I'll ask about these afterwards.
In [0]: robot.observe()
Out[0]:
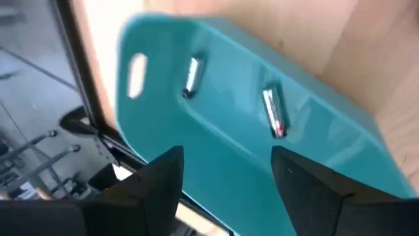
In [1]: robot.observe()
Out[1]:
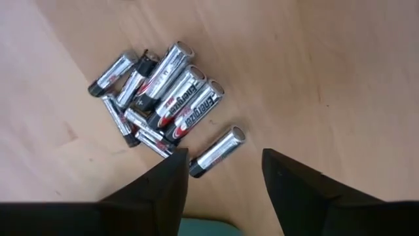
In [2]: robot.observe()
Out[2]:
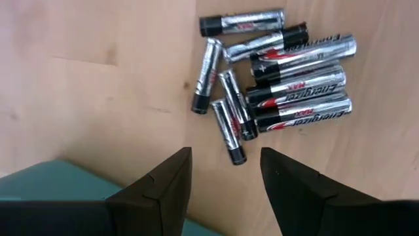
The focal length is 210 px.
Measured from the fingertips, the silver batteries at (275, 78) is forty-seven millimetres away.
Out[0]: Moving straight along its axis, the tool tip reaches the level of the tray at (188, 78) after one hundred twenty millimetres.
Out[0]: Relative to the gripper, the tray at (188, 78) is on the left.
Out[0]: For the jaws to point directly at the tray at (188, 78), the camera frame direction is up.
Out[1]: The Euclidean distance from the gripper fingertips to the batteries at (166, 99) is fifty-three millimetres.
